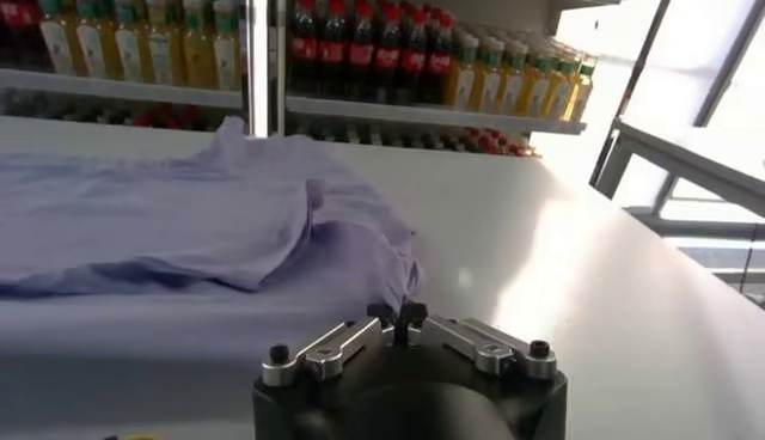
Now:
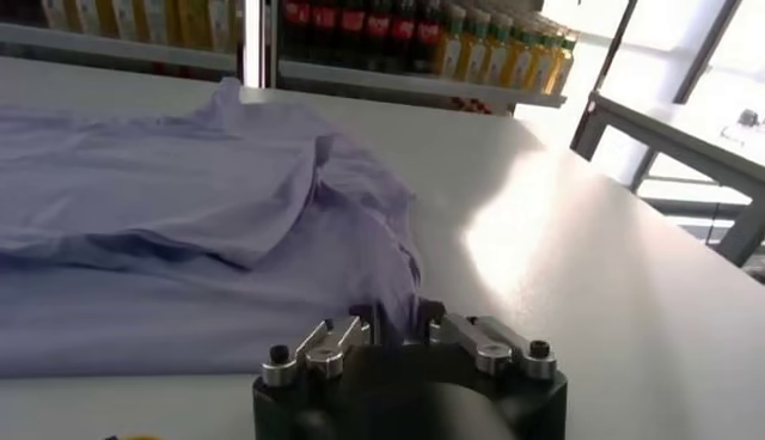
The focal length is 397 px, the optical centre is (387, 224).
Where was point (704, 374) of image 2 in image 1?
out of view
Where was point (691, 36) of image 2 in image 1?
[715, 54]
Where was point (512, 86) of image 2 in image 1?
[528, 114]
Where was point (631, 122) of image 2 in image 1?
[660, 152]
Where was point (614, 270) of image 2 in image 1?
[683, 374]
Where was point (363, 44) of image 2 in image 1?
[373, 77]
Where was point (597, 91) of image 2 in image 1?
[619, 118]
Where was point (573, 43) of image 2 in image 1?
[591, 69]
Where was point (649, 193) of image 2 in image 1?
[676, 215]
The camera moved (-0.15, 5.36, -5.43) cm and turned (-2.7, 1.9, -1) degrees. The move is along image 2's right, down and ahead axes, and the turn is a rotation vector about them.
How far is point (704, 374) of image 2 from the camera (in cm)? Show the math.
Same point in image 1: out of view, so can't triangulate
Depth ≈ 24.9 cm
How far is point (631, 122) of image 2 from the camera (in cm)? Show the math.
Same point in image 1: (660, 152)
Lens distortion: small
Without the rotation = (660, 152) rotated by (2.7, -1.9, 1) degrees = (645, 139)
Parallax in y = 139 − 122 = 17 px
Pixels from centre = 139 − 224 = -85 px
Depth = (focal length × move down − pixels from centre × move ahead) ÷ parallax = (397 × 5.36 − (-85) × (-5.43)) ÷ 17 = (2127.92 − 461.55) ÷ 17 = 1666.37 ÷ 17 = 98.0 cm
